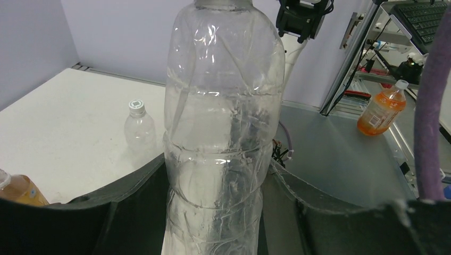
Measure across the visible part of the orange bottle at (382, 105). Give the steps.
True size ≈ 8.7 cm
Opposite edges: (373, 98), (395, 116)
Apparent size = √((395 - 373)² + (116 - 98)²) = 28 px
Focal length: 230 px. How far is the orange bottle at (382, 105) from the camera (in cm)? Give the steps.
Distance = focal length · true size / apparent size = 230 · 8.7 / 28 = 71.5 cm
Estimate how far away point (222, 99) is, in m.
0.088
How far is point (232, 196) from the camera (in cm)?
9.9
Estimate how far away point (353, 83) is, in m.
1.132
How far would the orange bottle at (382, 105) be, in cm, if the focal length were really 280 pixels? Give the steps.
Distance = focal length · true size / apparent size = 280 · 8.7 / 28 = 87.0 cm
